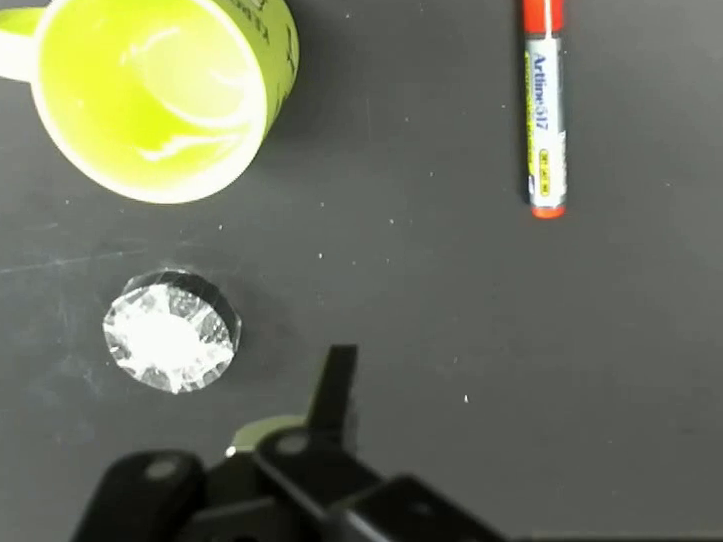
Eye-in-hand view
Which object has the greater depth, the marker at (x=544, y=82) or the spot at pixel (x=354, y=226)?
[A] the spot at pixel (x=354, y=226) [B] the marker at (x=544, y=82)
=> A
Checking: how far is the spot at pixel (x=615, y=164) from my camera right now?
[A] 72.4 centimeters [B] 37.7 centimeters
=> B
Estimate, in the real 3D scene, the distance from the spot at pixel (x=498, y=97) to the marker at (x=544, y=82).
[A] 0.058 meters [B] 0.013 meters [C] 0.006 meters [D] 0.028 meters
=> D
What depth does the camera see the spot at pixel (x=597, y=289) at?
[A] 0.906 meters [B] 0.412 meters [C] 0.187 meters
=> B
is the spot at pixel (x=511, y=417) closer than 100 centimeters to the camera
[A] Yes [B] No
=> A
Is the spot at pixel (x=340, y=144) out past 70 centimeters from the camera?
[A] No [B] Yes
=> A
